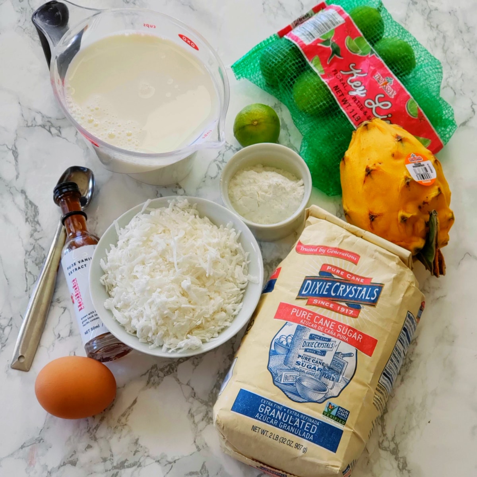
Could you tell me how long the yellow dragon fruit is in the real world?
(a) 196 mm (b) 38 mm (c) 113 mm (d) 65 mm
c
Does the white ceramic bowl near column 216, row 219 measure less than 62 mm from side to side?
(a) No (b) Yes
a
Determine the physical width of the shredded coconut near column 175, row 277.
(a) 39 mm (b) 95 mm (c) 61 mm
b
